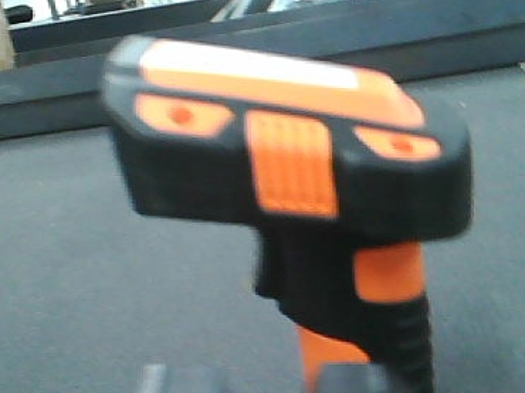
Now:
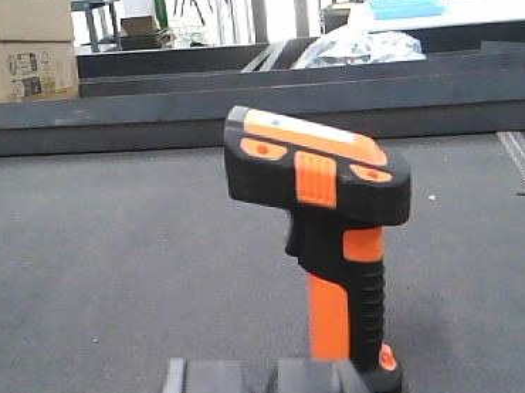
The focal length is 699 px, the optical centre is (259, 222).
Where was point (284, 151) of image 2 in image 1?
[223, 114]
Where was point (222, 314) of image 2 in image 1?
[183, 357]
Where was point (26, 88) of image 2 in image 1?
out of view
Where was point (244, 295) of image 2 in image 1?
[215, 324]
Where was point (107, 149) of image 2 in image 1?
[44, 131]
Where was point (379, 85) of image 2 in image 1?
[370, 19]
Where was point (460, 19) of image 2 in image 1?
out of view
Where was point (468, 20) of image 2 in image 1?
out of view
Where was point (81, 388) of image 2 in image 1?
out of view
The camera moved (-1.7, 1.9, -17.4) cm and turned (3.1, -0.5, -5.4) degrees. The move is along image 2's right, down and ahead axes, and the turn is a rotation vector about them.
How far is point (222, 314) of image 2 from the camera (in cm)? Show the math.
In image 1: (183, 357)
Lens distortion: small
Without the rotation = (183, 357) rotated by (-3.1, 0.5, 5.4) degrees = (174, 389)
Shift in y = 389 - 314 = 75 px
Pixels from centre = 389 - 222 = 167 px
Depth = (focal length * move down - pixels from centre * move ahead) / shift = (699 * 1.9 - 167 * (-17.4)) / 75 = (1328.1 - (-2905.8)) / 75 = 4233.9 / 75 = 56.5 cm
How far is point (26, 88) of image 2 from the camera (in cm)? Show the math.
In image 1: out of view, so can't triangulate
Depth by eye: about 108.6 cm
